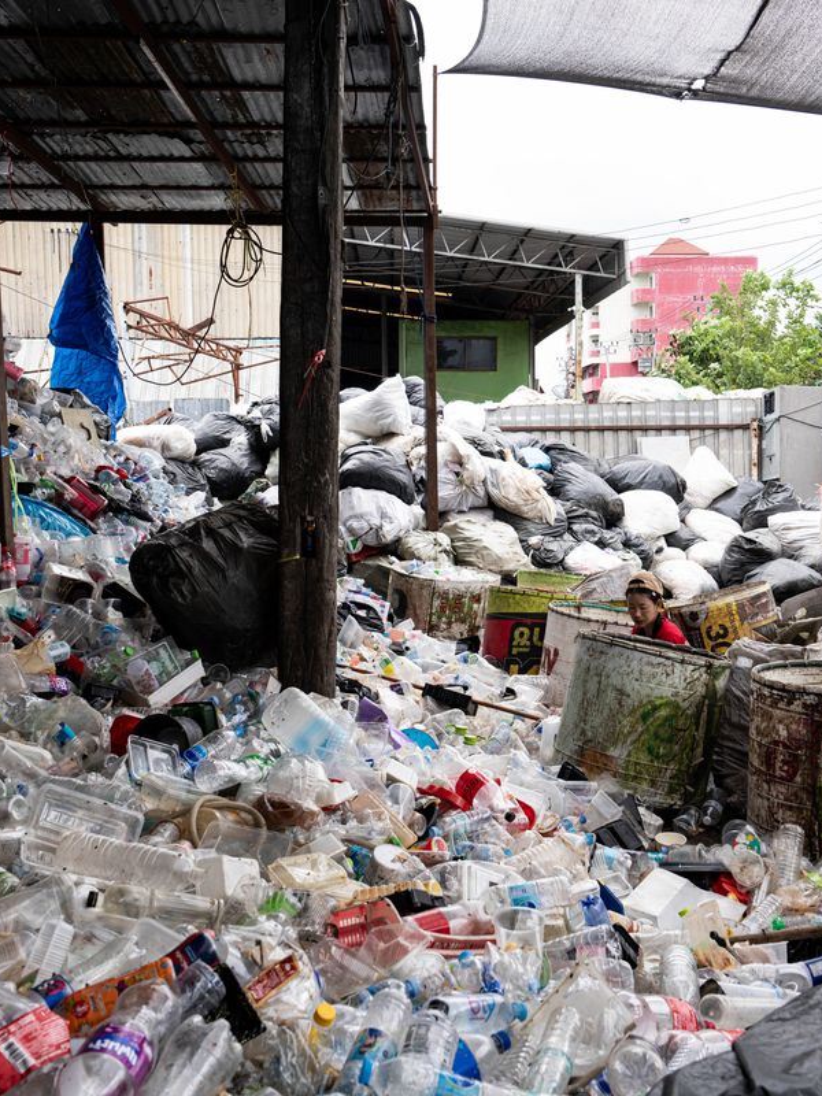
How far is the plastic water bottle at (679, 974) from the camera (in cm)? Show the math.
Edges: (680, 944), (680, 999)
True span ≈ 14.3 cm
Apparent span = 999 - 944 = 55 px
Focal length ≈ 1070 px
Distance = focal length × true span / apparent span = 1070 × 14.3 / 55 = 278.2 cm
